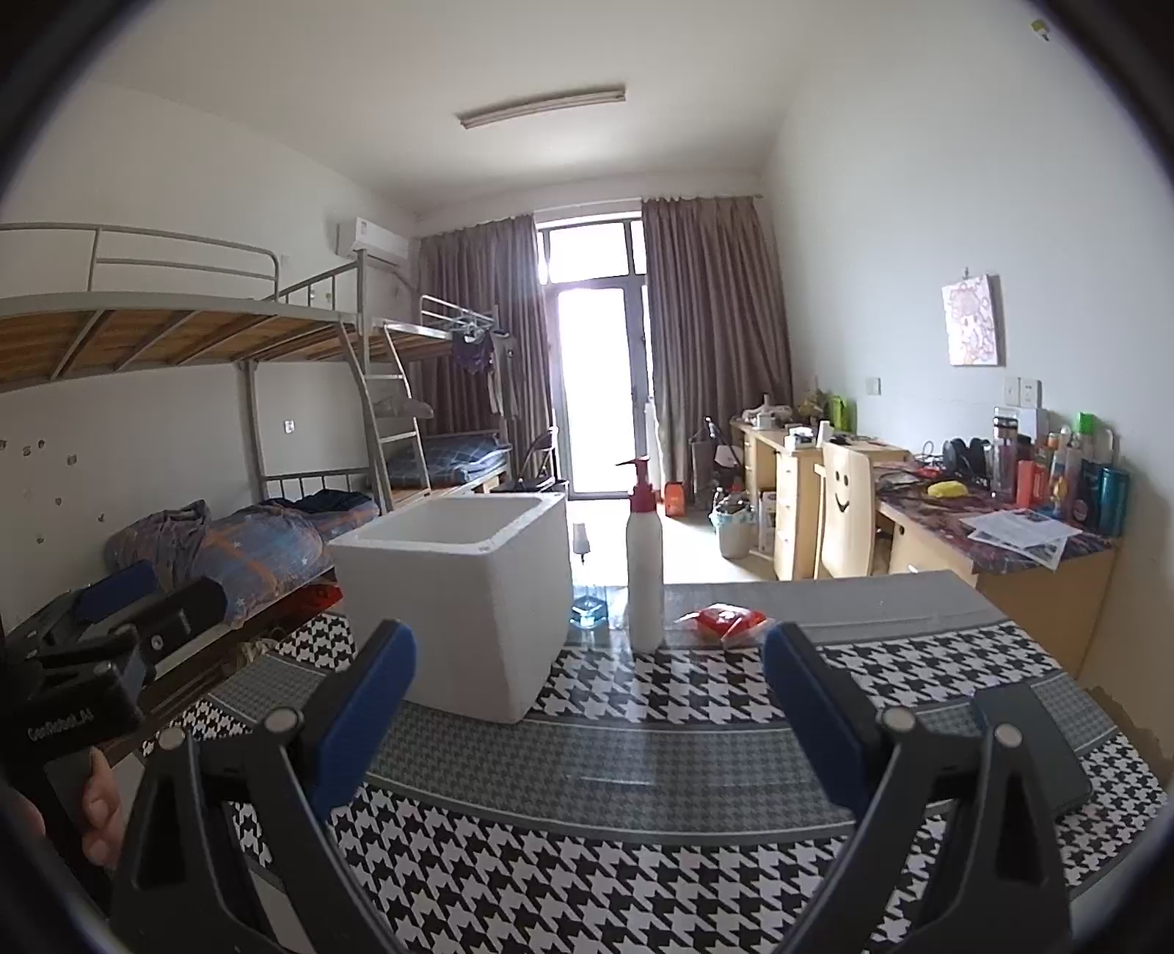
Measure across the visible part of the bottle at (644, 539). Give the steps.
Real size ≈ 19.9 cm
Edges: (642, 457), (647, 651)
Size in the image = √((647 - 642)² + (651 - 457)²) = 194 px
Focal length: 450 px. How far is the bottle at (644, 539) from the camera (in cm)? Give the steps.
Depth = focal length × real size / size in the image = 450 × 19.9 / 194 = 46.2 cm
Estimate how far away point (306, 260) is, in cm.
244.1
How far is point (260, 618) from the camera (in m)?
1.531
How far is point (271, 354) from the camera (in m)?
2.056
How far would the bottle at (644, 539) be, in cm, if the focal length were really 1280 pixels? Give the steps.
Depth = focal length × real size / size in the image = 1280 × 19.9 / 194 = 131.3 cm
